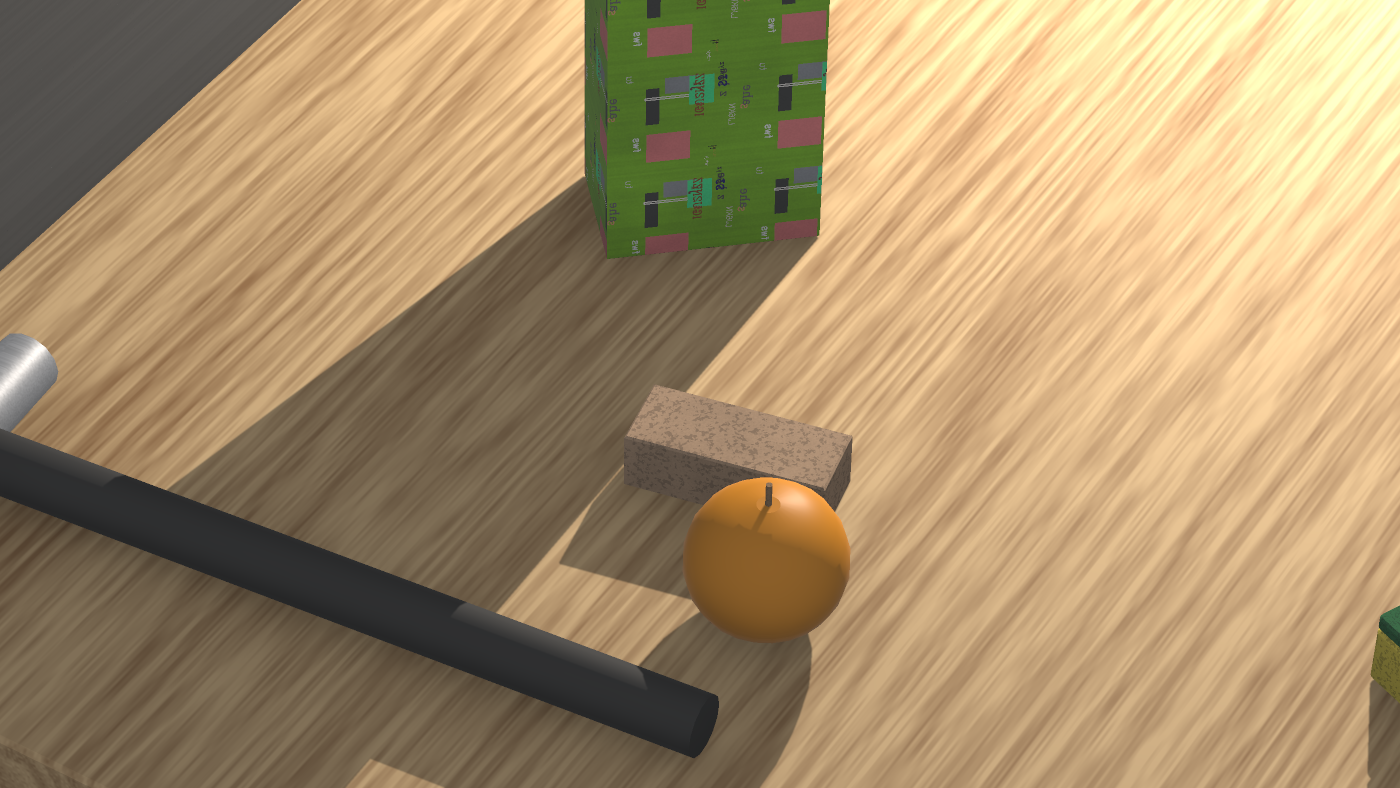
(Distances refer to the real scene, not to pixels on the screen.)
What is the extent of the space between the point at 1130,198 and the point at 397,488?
13.75 inches

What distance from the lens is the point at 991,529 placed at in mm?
1763

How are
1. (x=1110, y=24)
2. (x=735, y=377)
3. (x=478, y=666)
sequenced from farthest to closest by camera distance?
(x=1110, y=24)
(x=735, y=377)
(x=478, y=666)

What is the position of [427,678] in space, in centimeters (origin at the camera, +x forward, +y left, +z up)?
(170.0, 10.2, -10.6)

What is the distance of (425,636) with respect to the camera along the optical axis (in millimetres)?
1690

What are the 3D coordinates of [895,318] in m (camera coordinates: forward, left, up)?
(1.853, -0.080, 0.031)

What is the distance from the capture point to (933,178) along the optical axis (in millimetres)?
1918

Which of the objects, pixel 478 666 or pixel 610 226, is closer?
pixel 478 666

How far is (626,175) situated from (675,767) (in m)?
0.289

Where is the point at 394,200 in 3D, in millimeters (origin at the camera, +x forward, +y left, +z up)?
(1902, 128, 81)

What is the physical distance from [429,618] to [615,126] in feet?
0.805

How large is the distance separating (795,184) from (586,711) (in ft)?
0.962

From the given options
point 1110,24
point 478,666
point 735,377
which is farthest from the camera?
point 1110,24

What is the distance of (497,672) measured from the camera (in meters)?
1.682

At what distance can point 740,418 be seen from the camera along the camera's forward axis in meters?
1.769

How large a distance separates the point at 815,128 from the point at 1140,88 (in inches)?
7.32

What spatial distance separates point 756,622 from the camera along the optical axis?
1.685 meters

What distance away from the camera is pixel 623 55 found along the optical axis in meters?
1.805

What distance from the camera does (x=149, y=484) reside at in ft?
5.711

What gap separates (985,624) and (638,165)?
0.254 meters

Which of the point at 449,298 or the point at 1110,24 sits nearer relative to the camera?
the point at 449,298

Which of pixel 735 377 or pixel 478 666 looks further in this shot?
pixel 735 377

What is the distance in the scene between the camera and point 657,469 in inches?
69.50
